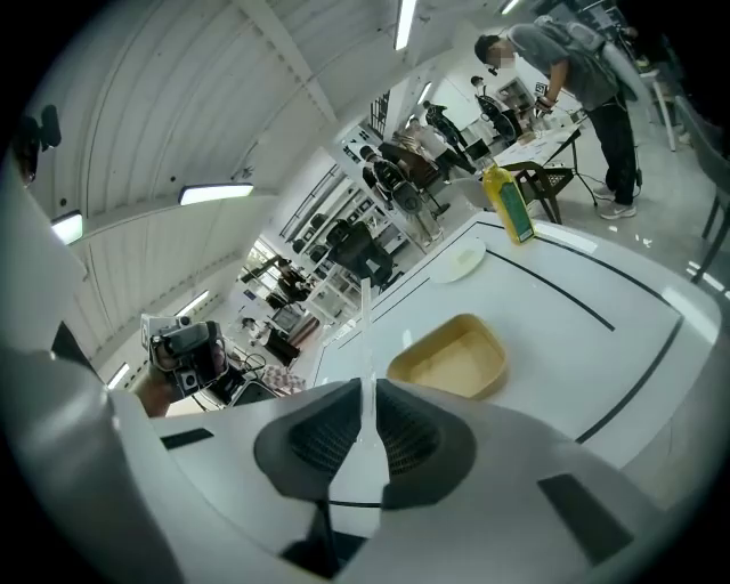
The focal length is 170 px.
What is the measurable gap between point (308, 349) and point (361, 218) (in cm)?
313.7

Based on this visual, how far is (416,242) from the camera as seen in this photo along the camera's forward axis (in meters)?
3.15

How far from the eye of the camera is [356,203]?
3193 millimetres

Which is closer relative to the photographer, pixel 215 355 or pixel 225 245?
pixel 215 355

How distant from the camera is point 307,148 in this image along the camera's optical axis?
9.591 feet

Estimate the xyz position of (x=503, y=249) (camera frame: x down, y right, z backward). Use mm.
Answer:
(-95, 288, -304)

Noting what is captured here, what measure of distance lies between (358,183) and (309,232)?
1415 mm

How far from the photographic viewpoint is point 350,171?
304.5 cm

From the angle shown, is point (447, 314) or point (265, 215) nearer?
point (447, 314)

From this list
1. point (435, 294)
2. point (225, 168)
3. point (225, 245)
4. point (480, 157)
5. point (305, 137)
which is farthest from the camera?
point (225, 245)

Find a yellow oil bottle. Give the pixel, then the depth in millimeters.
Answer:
(505,204), 231 millimeters

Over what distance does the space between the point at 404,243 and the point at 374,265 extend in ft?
6.25

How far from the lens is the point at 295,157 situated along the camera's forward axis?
9.857 ft

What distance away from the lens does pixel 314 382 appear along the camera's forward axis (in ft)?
1.83

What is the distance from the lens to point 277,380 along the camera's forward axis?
6.063 feet

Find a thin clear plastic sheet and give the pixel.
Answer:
(366, 331)

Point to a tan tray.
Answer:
[449, 356]

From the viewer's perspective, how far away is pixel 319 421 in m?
0.07

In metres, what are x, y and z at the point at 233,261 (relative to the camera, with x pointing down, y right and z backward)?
(-0.833, -3.452, -3.757)

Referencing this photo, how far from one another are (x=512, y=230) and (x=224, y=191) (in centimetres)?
279.0
